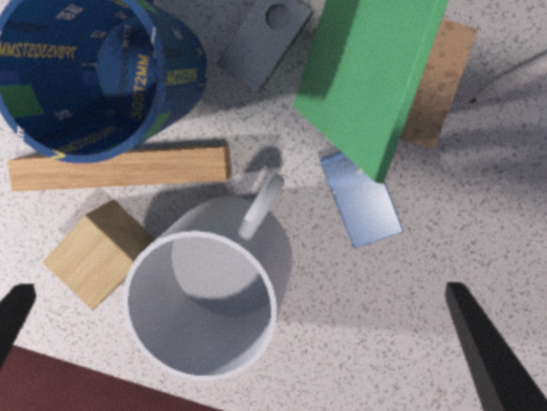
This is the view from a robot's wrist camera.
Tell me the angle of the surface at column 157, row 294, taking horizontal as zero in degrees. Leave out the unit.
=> 90
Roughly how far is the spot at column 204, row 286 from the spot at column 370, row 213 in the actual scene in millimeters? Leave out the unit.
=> 133
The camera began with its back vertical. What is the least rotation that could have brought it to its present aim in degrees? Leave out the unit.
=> 74
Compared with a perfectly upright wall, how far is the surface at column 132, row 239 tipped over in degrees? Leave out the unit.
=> 0
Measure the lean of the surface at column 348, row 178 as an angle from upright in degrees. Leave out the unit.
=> 90
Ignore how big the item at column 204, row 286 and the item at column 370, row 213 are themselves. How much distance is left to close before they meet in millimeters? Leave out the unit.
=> 28
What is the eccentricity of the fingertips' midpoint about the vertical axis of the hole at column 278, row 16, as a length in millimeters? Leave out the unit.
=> 84
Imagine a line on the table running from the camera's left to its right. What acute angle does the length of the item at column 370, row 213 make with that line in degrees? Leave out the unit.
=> 68
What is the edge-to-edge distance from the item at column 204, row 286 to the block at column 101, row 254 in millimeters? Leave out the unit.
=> 7
